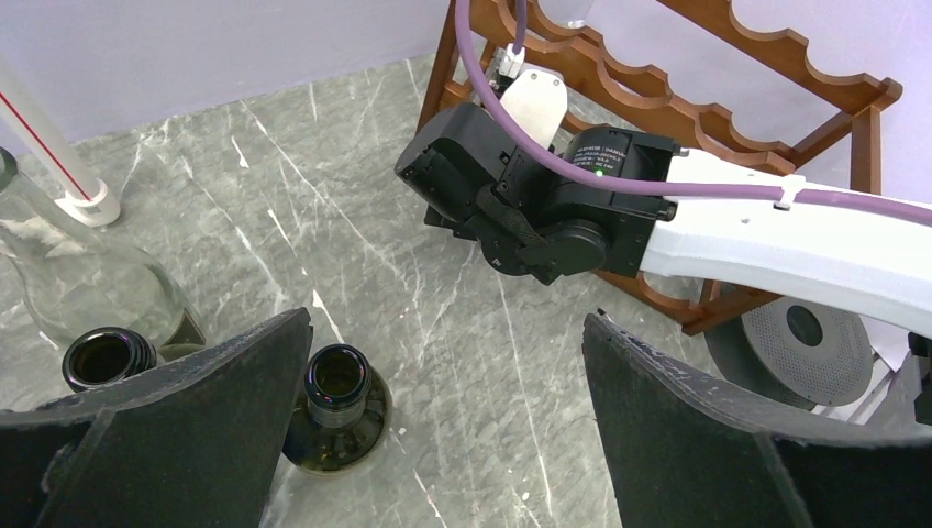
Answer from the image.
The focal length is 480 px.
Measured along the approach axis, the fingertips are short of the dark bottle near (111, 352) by 1.0 centimeters.
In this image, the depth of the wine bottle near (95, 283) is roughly 28.7 centimeters.
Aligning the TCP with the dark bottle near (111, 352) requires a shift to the left.
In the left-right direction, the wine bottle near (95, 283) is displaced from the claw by 22.1 centimeters to the left.
